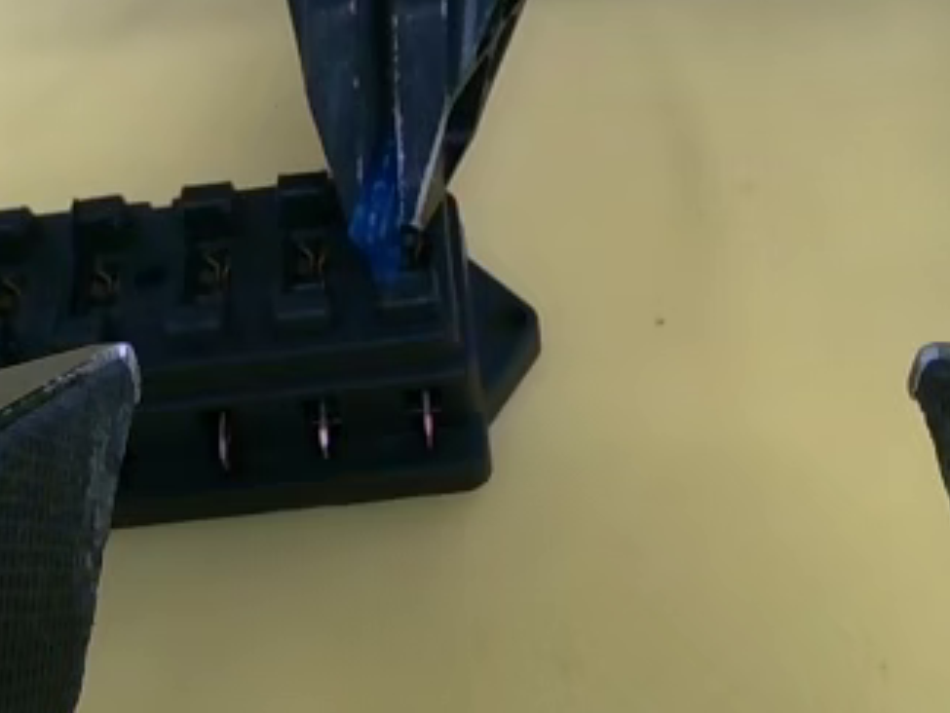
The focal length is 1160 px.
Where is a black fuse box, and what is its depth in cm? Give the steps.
Pixel: (305, 381)
Edge pixels: (173, 204), (205, 515)
Size in the image = √((205 − 173)² + (515 − 204)²) = 313 px
True size ≈ 4.4 cm
Distance from the camera = focal length × true size / size in the image = 1160 × 4.4 / 313 = 16.3 cm
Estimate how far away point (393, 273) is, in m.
0.15
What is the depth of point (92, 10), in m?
0.26
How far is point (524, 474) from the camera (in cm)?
16.6
